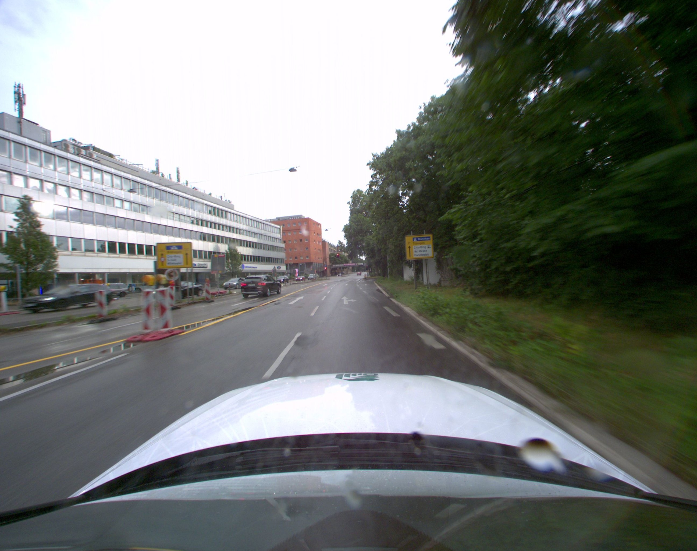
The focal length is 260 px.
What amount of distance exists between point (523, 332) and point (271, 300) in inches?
541

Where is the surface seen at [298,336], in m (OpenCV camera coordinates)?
(-1.37, 1.53, 6.49)

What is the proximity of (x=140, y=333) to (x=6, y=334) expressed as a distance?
5187 mm

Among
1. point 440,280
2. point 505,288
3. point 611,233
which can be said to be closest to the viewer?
point 611,233

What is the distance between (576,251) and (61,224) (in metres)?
45.6

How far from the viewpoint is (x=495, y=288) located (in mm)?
11074

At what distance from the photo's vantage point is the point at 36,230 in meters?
25.3

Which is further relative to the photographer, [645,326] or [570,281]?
[570,281]

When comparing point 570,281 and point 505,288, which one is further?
point 505,288

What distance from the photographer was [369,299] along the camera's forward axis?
16.3m

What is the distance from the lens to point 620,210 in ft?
11.2

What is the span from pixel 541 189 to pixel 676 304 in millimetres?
2979

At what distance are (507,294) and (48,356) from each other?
45.3ft

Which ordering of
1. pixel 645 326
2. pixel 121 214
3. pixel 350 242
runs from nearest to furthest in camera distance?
pixel 645 326 → pixel 121 214 → pixel 350 242

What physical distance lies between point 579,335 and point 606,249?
8.89ft

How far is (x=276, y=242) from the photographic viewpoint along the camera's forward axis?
7819 cm

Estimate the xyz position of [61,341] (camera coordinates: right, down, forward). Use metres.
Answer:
(-7.42, 1.69, 6.62)

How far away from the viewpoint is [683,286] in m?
4.71

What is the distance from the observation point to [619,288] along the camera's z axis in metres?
5.62

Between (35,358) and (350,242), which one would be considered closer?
(35,358)

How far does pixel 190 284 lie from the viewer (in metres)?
15.5

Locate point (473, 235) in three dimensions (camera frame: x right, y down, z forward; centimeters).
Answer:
(548, -174, 1187)

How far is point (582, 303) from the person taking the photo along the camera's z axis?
707cm
